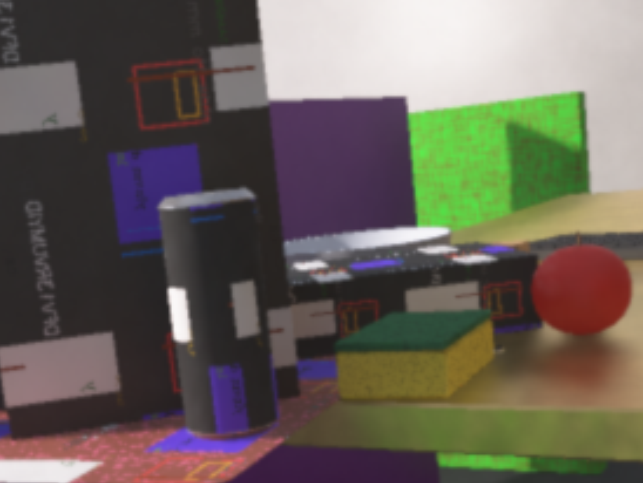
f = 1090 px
[request] Please compute the straight-line distance between the surface at (299, 113) and the surface at (249, 228). Use a full sentence.
[reply] The distance separating the surface at (299, 113) and the surface at (249, 228) is roughly 4.9 ft.
[request] What depth does the camera see the surface at (428, 123) at? Use a full sentence.
[reply] The estimated depth of the surface at (428, 123) from the camera is 9.2 ft.
[request] Using depth, how far is the surface at (376, 177) from the box near (104, 127)? Use a full sentence.
[reply] The vector from the surface at (376, 177) to the box near (104, 127) has a length of 5.7 ft.
[request] What distance separates the surface at (585, 266) from the surface at (428, 123)? Use a full sentence.
[reply] Taking depth into account, the surface at (585, 266) and the surface at (428, 123) are 6.8 ft apart.
[request] Tell which is farther away: the surface at (585, 266) or the box near (104, 127). Use a full sentence.
[reply] Measured from the camera, the farther of the surface at (585, 266) and the box near (104, 127) is the surface at (585, 266).
